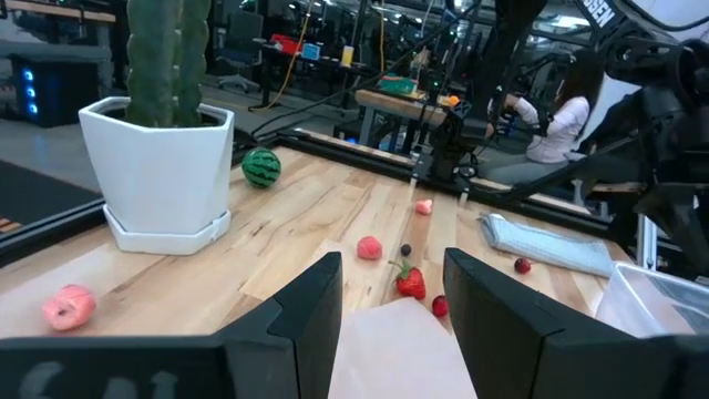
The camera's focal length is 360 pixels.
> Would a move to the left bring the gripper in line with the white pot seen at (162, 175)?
yes
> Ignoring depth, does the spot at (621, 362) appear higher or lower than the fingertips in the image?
lower
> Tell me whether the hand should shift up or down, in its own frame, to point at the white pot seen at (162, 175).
down
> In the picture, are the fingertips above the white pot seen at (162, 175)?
no
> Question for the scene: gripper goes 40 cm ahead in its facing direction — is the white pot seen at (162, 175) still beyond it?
no
